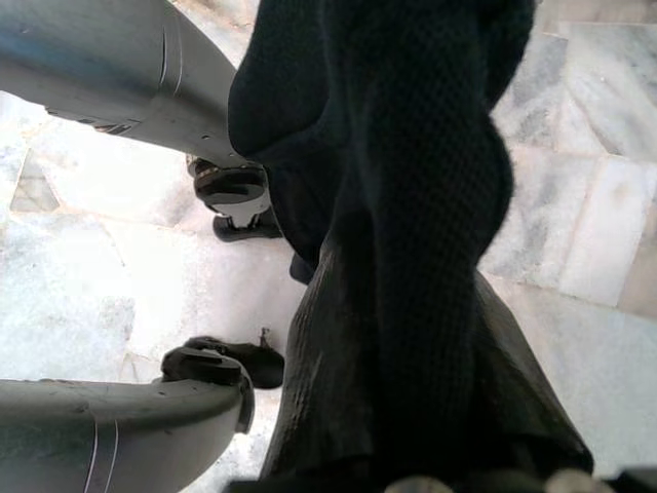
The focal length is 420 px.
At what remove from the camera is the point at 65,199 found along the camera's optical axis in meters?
0.77

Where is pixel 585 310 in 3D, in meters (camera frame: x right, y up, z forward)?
(0.464, -0.124, 0.747)

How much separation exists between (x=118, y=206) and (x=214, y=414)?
22.35 inches

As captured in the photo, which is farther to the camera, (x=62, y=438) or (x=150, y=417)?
(x=150, y=417)

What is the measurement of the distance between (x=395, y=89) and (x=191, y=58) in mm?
232

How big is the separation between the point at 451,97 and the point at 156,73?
0.720 feet

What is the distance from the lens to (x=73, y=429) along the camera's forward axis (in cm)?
20.9

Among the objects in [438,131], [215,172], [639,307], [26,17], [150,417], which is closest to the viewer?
[438,131]

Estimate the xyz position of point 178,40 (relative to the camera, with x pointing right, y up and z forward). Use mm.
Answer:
(-89, 119, 243)

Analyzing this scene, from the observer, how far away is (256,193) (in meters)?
0.42

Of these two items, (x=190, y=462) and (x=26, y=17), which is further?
(x=190, y=462)

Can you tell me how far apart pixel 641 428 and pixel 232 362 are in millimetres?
726

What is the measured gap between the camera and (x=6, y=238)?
0.77m

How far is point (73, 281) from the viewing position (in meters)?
0.75

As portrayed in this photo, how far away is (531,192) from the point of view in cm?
78.8

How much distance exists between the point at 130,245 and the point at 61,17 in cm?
62.5

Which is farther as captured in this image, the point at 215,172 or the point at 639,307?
the point at 639,307

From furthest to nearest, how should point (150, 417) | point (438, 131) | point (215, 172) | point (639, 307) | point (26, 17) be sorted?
1. point (639, 307)
2. point (215, 172)
3. point (150, 417)
4. point (26, 17)
5. point (438, 131)

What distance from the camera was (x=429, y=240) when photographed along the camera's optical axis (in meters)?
0.07

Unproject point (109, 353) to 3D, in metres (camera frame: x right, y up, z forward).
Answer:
(-0.389, -0.196, 0.727)

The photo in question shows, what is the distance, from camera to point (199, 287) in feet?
2.40

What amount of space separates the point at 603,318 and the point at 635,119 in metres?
0.41

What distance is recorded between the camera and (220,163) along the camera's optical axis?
14.34 inches
